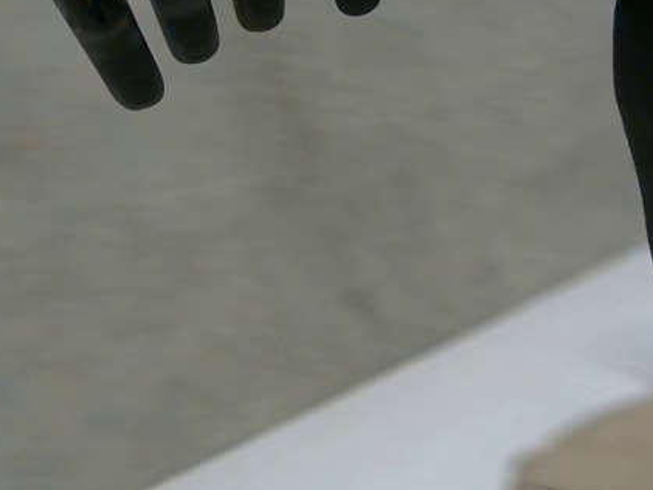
Measured from the camera, point (168,284) is 70.0 centimeters away.
In this photo, of point (481,438) and point (343,64), the more distant one is point (343,64).
In this image, the depth of point (314,486) is roughly 61.1 centimeters.
Point (183,478) sits 71.2 centimeters from the camera.
In camera coordinates, point (611,258) has a depth of 87.0 centimeters.
